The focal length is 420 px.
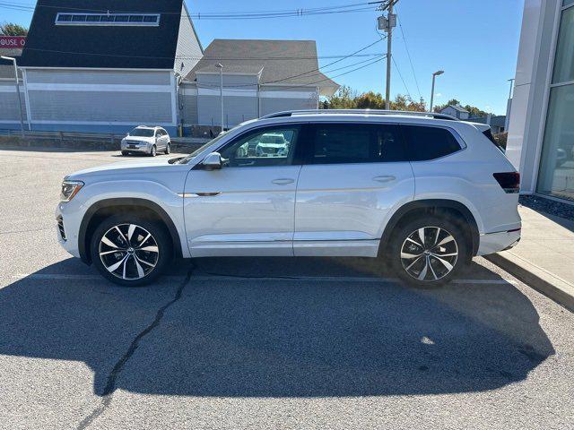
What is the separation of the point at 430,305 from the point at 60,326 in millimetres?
3559

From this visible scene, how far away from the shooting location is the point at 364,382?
3.05 meters

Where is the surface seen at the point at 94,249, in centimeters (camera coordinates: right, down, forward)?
(-211, 38, 462)

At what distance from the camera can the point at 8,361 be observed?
3242 mm

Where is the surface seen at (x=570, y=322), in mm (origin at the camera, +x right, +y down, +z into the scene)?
(2736, 1033, 4066)

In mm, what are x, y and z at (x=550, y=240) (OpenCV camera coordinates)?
(4082, 396, 6543)

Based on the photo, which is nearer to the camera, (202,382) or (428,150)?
(202,382)

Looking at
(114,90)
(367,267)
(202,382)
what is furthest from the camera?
(114,90)

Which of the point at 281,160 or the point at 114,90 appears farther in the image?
the point at 114,90

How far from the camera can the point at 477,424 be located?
8.65 feet

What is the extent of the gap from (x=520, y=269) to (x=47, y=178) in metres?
13.2

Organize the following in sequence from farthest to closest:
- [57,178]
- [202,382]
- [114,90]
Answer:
[114,90]
[57,178]
[202,382]

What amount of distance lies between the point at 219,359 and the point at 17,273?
326 centimetres

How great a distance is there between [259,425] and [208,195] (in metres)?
2.49

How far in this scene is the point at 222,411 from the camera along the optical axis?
272 centimetres

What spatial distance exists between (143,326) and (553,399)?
3.27 metres

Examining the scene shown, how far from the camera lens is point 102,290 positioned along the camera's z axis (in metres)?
4.62

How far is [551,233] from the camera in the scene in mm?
7004

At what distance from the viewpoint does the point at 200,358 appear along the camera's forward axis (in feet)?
10.9

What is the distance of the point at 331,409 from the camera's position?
9.04 feet

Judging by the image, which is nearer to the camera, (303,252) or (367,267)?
(303,252)

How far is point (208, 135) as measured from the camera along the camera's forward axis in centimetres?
3519

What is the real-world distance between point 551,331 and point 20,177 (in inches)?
569
